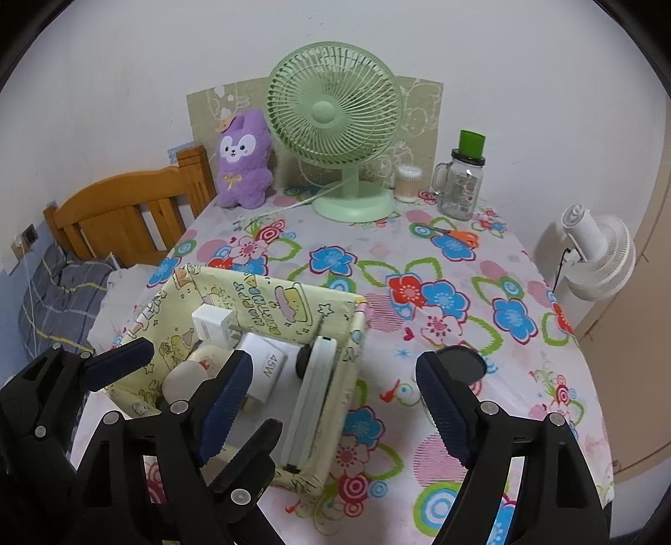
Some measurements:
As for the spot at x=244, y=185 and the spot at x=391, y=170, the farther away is the spot at x=391, y=170.
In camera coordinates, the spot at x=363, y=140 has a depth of 33cm.
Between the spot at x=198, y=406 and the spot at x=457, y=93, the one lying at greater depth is the spot at x=457, y=93.
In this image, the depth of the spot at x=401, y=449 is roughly 20cm.
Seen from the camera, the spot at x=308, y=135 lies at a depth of 34cm.
